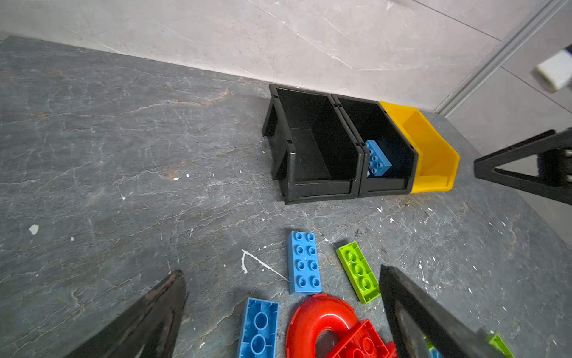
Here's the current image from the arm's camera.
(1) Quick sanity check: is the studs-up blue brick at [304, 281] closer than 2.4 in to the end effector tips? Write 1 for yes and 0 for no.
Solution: 0
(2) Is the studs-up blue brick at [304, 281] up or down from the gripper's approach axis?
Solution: down
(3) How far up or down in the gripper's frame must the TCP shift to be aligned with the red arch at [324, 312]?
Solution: down by 5.3 in
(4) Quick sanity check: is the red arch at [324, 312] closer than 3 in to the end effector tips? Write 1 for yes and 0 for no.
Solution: 0
